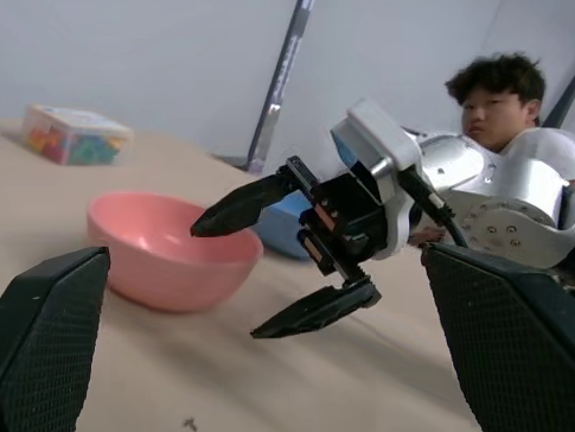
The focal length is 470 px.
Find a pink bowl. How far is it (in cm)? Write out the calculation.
Position in the image: (170, 271)
Edges: (88, 222), (242, 284)
Size in pixels = sqrt((242 - 88)^2 + (284 - 222)^2) = 166 px
True size: about 11.1 cm
Depth = focal length * true size / size in pixels = 470 * 11.1 / 166 = 31.4 cm
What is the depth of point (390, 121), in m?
0.262
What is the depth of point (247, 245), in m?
0.362
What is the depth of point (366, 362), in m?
0.343
